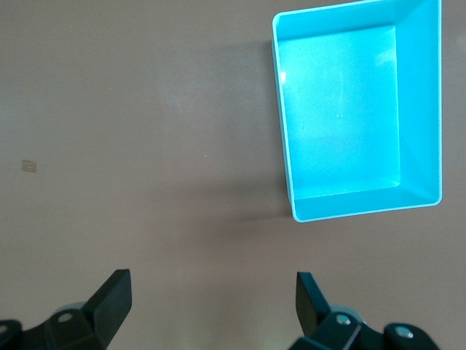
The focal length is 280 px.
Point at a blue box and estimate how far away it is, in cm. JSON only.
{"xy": [358, 65], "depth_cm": 51.1}
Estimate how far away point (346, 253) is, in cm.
57.4
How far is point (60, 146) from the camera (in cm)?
54.6
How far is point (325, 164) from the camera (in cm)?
54.4
